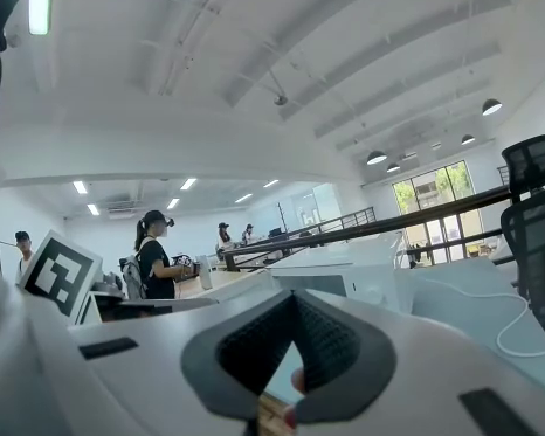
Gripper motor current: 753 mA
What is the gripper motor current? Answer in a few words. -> 753 mA
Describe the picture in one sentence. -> A wide-angle view of a bright white indoor workspace, with a dark gripper in front, a few people standing in the background, and a square black-and-white marker on the left.
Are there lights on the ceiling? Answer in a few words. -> Yes, there are several.
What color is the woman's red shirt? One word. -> Black
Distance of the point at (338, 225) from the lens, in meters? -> About 4.75 meters
